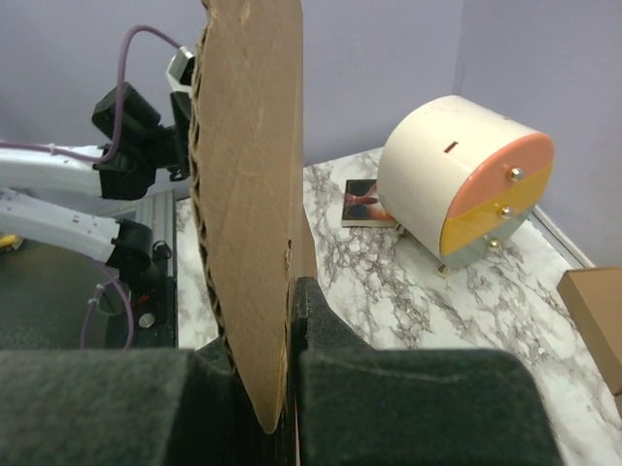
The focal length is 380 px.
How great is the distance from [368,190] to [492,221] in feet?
0.992

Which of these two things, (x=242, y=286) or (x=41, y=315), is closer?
(x=242, y=286)

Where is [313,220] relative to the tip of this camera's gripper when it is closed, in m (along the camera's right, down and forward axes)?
(0.008, -0.048, 0.679)

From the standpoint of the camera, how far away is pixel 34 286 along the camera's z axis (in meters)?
0.802

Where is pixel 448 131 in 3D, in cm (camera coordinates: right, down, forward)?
(20.3, -15.4, 57.0)

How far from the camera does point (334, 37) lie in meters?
0.803

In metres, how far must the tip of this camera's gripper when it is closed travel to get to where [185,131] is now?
0.375

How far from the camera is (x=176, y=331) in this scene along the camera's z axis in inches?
27.04

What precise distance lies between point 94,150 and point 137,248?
0.180 m

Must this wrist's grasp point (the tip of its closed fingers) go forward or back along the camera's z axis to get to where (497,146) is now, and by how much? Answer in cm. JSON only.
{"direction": "forward", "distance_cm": 37.4}

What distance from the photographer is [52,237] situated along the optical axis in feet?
1.958

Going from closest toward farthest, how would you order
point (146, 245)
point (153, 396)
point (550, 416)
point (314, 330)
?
point (153, 396) < point (314, 330) < point (550, 416) < point (146, 245)

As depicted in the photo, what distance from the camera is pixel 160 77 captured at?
77.1 cm

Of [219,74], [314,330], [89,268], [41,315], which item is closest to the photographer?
[219,74]

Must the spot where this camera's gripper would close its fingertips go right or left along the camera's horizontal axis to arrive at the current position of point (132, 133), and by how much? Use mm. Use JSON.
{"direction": "left", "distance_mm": 233}

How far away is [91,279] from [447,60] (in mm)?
940

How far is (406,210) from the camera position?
2.087 feet

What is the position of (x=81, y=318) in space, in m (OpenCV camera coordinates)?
(-0.445, 0.162, 0.729)

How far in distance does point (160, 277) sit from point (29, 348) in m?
0.263

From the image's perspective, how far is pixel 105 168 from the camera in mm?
527

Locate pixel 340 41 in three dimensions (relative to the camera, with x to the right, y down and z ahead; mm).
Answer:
(59, -413, 811)

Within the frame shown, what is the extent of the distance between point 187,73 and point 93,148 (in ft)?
0.626

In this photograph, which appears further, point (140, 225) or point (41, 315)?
point (41, 315)

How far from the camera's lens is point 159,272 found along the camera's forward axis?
75.2cm

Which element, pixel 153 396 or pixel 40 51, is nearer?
pixel 153 396

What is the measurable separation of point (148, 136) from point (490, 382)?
0.562 m

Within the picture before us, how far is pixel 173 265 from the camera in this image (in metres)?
0.793
